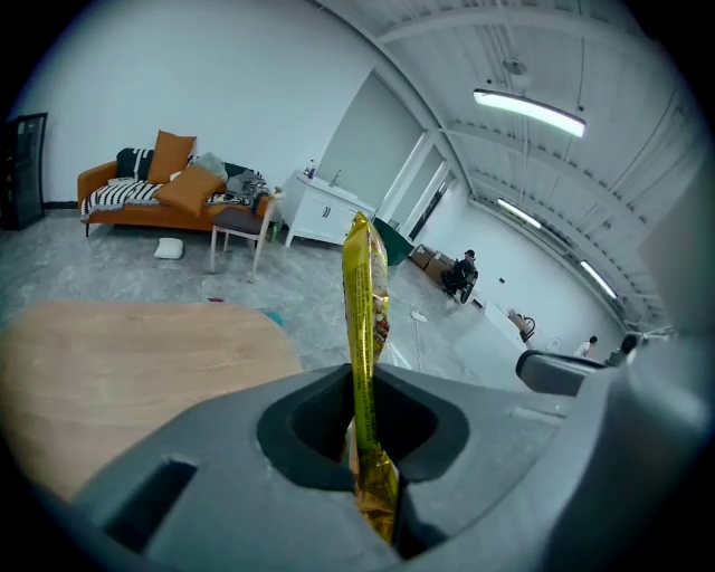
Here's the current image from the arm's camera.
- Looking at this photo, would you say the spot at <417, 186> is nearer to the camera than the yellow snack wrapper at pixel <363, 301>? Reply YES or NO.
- NO
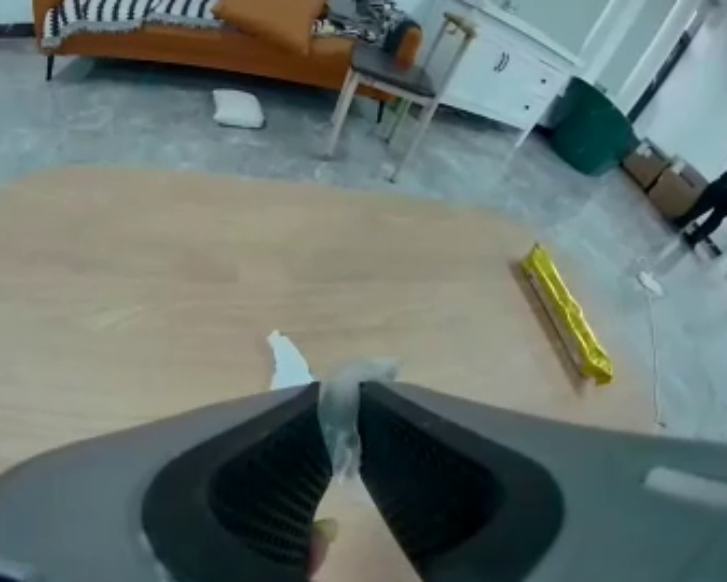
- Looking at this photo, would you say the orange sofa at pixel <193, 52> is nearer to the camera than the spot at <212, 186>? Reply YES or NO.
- NO
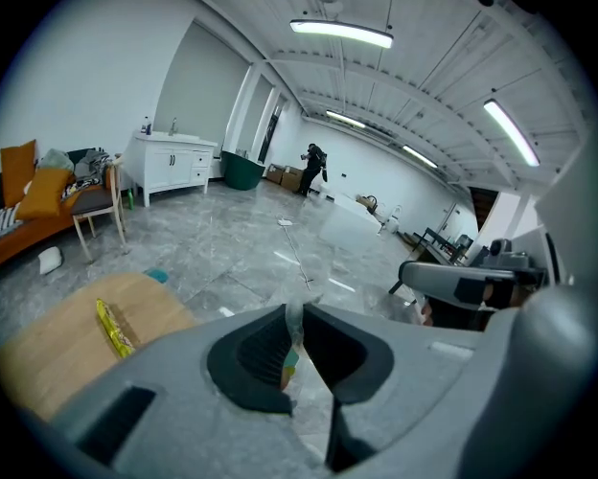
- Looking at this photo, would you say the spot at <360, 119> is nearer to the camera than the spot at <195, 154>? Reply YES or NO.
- NO
